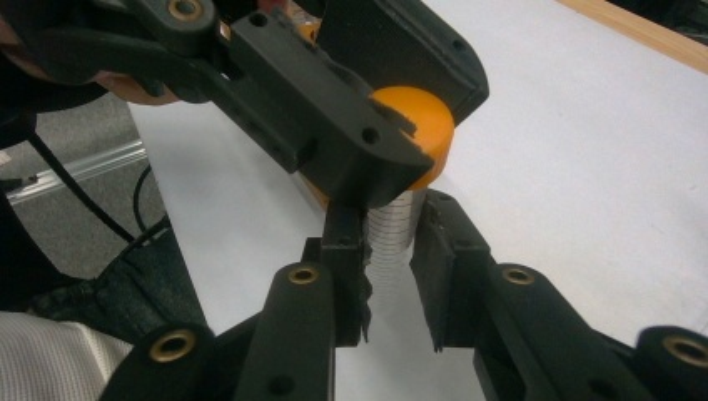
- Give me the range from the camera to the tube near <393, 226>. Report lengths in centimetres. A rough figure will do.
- 9 cm
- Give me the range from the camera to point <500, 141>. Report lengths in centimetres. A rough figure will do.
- 31 cm
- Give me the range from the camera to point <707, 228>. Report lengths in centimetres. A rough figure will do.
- 25 cm
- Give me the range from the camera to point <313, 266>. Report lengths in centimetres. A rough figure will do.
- 7 cm
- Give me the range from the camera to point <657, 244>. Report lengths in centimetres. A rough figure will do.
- 25 cm
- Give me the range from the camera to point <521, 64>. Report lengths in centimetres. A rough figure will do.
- 37 cm
